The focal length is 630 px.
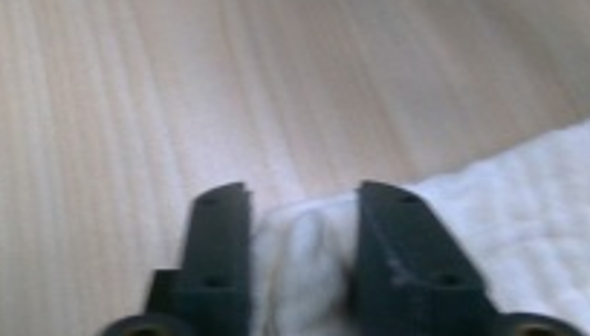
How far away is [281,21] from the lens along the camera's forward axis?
0.489ft

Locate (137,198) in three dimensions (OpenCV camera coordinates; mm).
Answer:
(-31, 6, 122)

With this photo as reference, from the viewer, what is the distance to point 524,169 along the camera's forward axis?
12.8 cm

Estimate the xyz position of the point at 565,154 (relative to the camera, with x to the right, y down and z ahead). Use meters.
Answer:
(0.054, -0.002, 0.130)

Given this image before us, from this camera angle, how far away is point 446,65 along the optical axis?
145mm

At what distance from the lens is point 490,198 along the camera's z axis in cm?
12.3

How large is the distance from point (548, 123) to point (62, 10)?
113 millimetres

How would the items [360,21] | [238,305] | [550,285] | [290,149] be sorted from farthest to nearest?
[360,21] → [290,149] → [550,285] → [238,305]

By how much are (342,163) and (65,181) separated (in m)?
0.056

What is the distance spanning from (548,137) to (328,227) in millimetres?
61

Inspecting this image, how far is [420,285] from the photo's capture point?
0.072 meters

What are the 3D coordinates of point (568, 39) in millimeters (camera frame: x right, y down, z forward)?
(63, -29, 151)

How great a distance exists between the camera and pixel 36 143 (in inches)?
5.01

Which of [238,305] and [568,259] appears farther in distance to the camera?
[568,259]

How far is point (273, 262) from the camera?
3.73 inches

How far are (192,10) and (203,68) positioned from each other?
1.8 centimetres

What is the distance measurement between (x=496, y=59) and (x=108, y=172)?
0.293 ft

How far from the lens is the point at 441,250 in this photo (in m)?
0.079

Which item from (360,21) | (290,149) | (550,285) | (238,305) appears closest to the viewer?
(238,305)

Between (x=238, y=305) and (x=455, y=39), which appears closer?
(x=238, y=305)

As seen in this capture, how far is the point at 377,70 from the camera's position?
143mm

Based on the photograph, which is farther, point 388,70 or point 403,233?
point 388,70

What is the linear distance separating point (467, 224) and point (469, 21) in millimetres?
65
